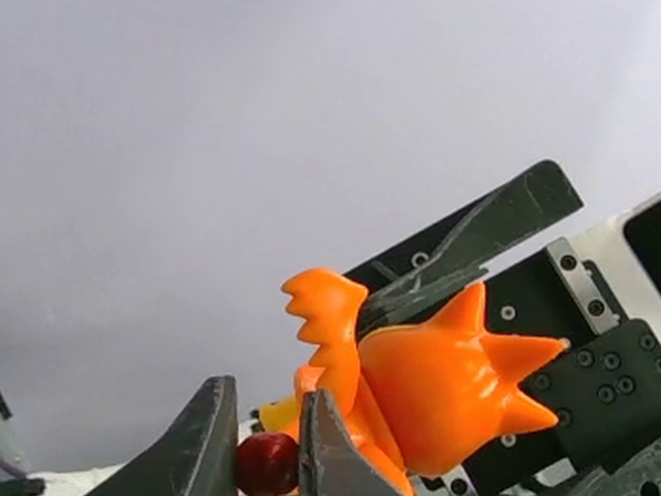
**what depth is the surface at (169, 148) at**
roughly 75.7 cm

**From the camera, how far is the surface at (12, 33)?**
roughly 70.8 cm

**Please estimate how far the surface at (249, 159) lies from the surface at (360, 146).**
roughly 11.5 cm

**What's the camera depth reading for the surface at (249, 159)?**
roughly 76.9 cm

